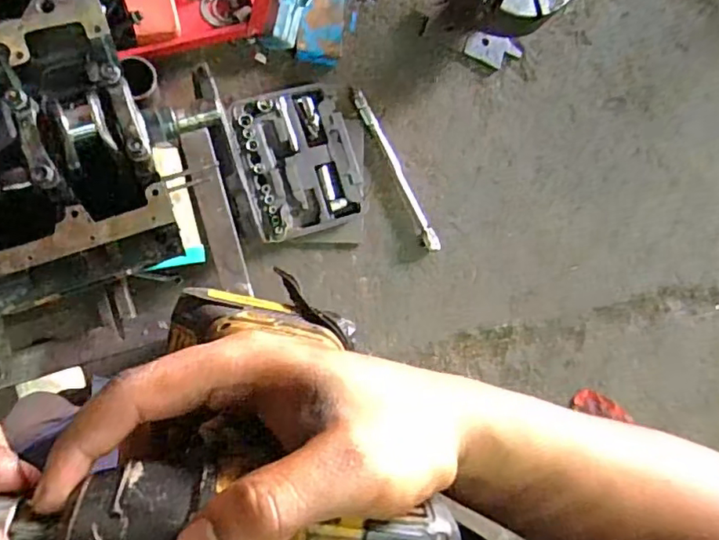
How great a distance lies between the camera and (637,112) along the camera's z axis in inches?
61.75

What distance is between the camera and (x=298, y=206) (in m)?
1.300

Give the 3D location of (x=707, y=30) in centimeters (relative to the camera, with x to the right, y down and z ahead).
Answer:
(95.5, -65.9, 164.1)

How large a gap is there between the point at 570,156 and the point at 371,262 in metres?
0.623

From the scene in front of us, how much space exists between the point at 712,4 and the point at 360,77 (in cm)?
106.7

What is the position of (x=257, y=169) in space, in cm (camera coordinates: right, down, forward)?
(-22.7, -22.4, 127.3)

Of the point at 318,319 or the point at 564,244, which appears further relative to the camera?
the point at 564,244

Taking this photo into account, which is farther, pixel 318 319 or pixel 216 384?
pixel 318 319

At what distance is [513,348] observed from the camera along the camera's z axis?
1.457 meters

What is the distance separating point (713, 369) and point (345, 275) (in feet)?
3.536

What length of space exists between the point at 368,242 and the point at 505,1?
0.607m

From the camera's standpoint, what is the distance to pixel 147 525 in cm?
17.0

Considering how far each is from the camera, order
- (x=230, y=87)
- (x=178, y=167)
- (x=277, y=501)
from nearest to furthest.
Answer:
(x=277, y=501) → (x=178, y=167) → (x=230, y=87)

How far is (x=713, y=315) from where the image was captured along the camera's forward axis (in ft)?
5.473

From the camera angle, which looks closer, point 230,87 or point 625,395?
point 230,87

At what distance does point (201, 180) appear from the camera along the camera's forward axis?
3.215ft

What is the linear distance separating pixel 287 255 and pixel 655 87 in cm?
109.4

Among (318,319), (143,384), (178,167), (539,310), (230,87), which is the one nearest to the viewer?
(143,384)

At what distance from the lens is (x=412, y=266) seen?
142.7 cm

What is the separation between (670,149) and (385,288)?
88.3cm

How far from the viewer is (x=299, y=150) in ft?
4.286

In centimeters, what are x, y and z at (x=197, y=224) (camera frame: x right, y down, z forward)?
(-27.8, -7.9, 97.9)

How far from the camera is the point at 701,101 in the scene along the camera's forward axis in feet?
5.363
